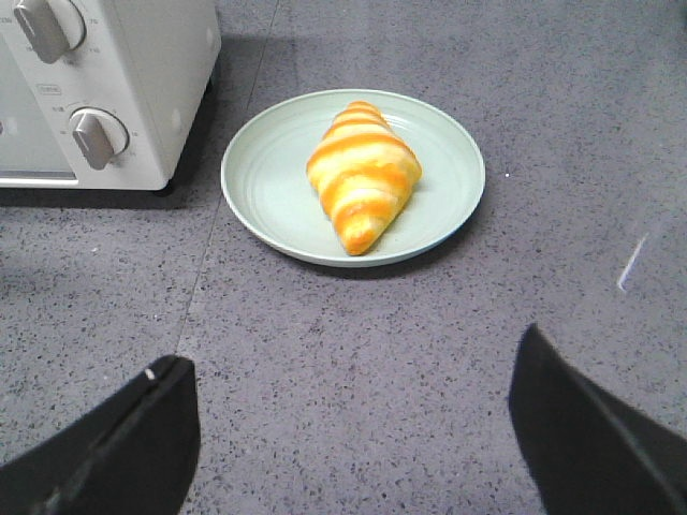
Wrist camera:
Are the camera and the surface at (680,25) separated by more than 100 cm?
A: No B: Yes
A

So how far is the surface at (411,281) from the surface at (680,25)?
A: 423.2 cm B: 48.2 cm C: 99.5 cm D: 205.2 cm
B

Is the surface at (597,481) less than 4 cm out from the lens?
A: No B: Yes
A

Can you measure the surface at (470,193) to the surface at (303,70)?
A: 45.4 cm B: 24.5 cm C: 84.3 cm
B

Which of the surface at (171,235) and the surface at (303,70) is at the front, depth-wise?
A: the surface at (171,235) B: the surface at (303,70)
A

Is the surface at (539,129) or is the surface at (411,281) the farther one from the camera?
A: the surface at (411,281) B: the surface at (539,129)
B

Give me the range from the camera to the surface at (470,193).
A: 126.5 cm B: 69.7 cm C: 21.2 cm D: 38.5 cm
D

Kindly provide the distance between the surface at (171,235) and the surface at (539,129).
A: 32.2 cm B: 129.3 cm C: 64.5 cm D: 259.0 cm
A

